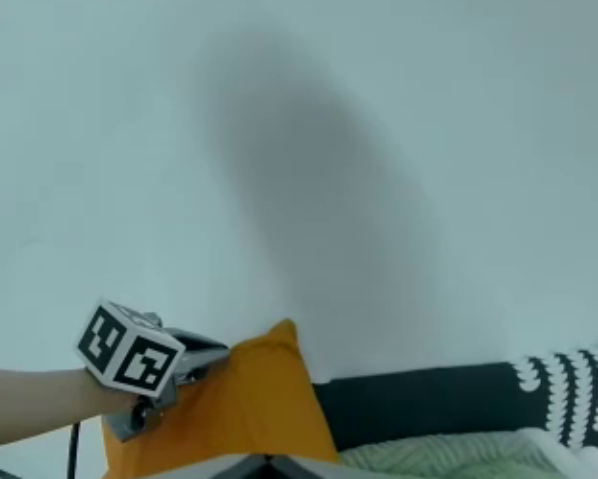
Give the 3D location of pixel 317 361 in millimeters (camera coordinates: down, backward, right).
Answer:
(218, -491, 36)

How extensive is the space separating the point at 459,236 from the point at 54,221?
0.766m

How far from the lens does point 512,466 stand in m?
0.286

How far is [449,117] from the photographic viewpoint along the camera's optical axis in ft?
1.430

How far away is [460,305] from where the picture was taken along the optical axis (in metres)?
0.464

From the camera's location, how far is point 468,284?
460 millimetres

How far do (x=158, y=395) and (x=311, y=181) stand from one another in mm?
368

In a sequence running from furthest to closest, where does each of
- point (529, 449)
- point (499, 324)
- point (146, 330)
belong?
point (499, 324) > point (529, 449) > point (146, 330)

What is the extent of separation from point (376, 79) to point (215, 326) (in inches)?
19.49

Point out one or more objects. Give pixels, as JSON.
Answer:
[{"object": "cushion", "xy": [232, 395]}]

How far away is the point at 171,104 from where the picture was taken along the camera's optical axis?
0.462 metres

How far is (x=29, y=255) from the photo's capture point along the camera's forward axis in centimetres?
50.7

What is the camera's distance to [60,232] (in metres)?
0.496

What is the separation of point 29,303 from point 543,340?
1.134m

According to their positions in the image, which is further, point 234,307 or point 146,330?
point 234,307

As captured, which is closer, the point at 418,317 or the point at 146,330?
the point at 146,330

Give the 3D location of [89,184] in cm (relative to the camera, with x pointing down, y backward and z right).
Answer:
(-12.2, -48.3, -39.4)

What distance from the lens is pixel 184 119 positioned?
0.464 meters
